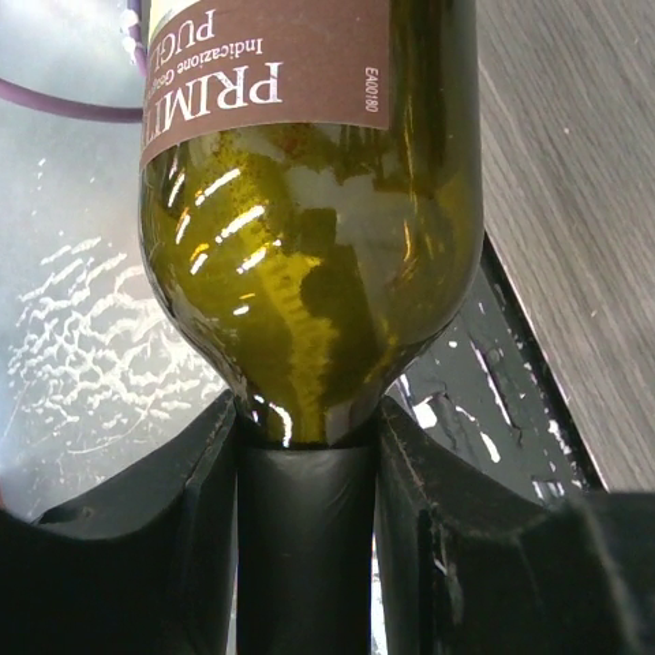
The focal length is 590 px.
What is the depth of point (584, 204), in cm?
23.9
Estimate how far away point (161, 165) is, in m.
0.109
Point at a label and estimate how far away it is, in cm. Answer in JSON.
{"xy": [258, 62], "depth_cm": 10.0}
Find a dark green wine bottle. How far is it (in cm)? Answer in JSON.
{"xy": [310, 219], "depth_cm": 9.9}
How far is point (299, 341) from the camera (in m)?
0.105
